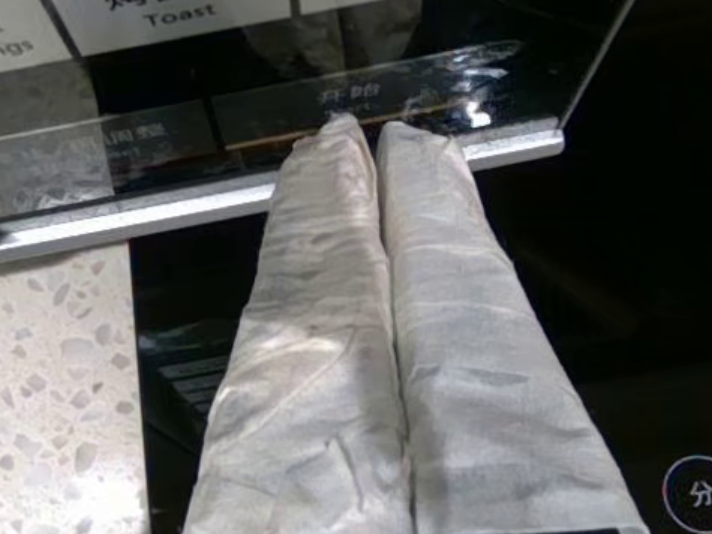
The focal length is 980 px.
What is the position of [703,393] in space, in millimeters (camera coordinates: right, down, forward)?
(57, 21, 168)

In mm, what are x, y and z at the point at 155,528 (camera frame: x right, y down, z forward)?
(-35, 45, 166)

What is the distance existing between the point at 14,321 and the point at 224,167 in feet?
0.199

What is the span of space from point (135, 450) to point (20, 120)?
0.074m

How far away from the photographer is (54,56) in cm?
10.2

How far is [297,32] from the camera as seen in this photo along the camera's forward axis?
0.108 meters

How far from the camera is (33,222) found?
14.8 cm

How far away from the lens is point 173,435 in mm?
171

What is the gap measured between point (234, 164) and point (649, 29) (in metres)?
0.092

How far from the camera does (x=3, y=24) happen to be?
9.4cm

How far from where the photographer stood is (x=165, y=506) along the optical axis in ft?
0.549

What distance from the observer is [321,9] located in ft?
0.342

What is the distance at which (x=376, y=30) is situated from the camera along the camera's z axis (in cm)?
11.2

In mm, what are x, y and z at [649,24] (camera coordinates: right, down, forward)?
(56, -47, 189)

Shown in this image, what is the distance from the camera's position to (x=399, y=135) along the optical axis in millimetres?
132
